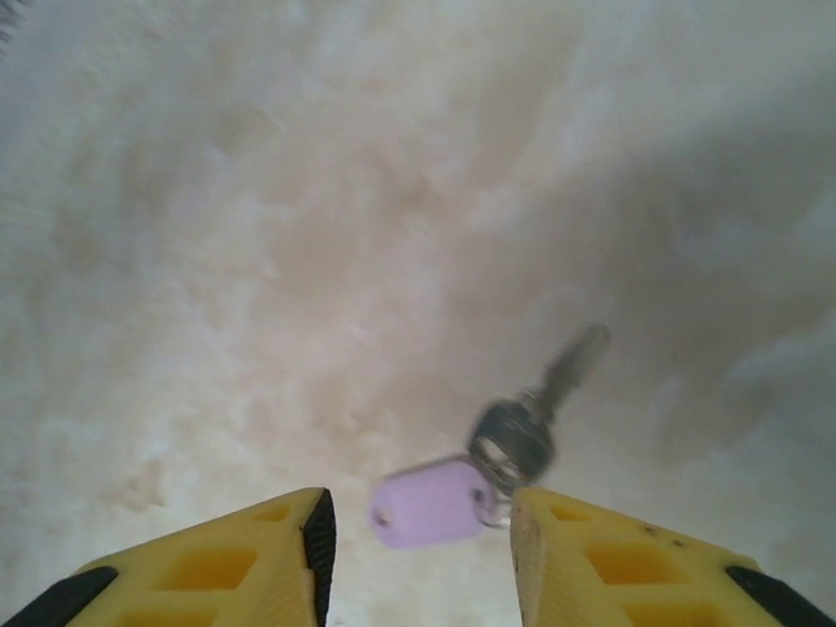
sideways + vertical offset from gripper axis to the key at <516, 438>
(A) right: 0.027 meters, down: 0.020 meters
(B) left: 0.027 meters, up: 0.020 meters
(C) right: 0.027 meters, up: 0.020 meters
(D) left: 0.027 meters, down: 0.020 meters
A
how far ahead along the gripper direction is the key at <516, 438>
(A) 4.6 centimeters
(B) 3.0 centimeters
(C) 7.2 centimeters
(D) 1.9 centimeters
A
